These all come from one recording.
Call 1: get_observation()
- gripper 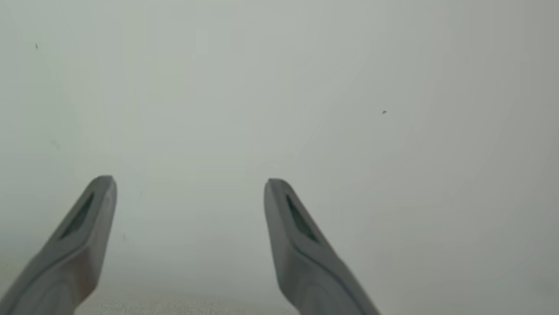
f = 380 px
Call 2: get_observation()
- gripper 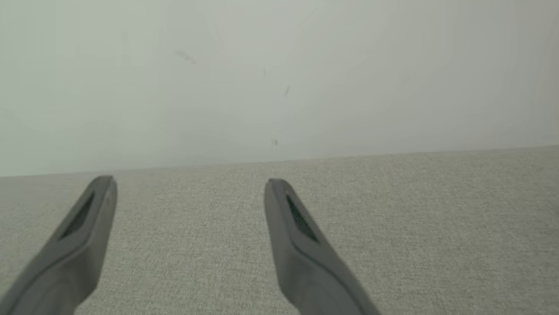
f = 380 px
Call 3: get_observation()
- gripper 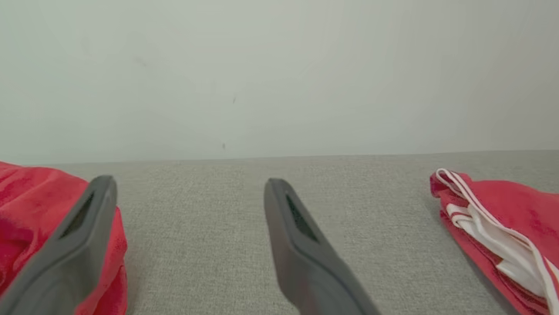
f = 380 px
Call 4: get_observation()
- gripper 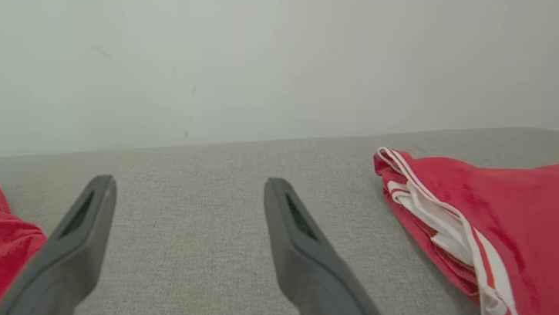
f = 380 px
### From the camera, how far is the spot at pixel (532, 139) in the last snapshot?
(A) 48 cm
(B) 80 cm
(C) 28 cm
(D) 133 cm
A

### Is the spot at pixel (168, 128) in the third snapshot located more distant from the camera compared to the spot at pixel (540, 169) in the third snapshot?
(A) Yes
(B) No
A

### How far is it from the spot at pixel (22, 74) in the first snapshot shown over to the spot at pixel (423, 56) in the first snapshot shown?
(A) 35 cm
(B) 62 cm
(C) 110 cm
B

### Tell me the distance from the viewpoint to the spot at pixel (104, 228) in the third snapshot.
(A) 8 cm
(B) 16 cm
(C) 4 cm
A

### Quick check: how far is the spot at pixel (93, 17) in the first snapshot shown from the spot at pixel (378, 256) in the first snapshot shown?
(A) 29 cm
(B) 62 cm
B

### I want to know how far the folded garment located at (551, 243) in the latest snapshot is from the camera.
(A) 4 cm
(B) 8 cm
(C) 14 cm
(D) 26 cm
D

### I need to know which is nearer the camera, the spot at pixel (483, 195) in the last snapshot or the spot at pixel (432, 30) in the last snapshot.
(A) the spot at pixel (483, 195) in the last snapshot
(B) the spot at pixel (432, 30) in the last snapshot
A

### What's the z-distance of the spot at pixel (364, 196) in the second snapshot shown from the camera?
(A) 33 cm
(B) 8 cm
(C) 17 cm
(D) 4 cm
A

